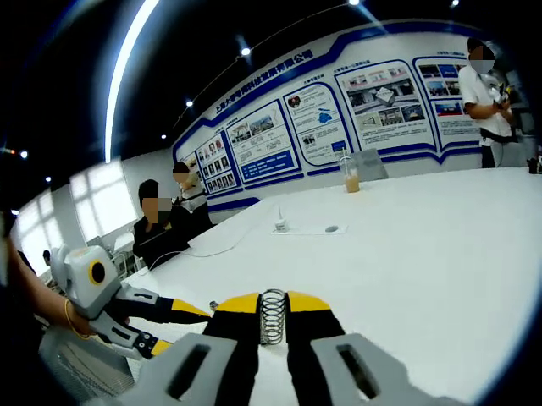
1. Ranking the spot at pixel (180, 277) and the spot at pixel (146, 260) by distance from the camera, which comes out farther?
The spot at pixel (146, 260).
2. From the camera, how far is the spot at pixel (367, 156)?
153.7 centimeters.
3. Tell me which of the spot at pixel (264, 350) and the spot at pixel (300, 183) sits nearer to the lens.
The spot at pixel (264, 350).
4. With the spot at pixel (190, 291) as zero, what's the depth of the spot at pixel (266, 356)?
-20.4 centimeters.
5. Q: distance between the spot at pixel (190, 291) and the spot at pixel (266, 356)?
28.6 centimeters.
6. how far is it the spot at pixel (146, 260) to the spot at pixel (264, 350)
63.4 centimeters.
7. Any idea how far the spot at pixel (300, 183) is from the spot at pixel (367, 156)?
114.6 centimeters.
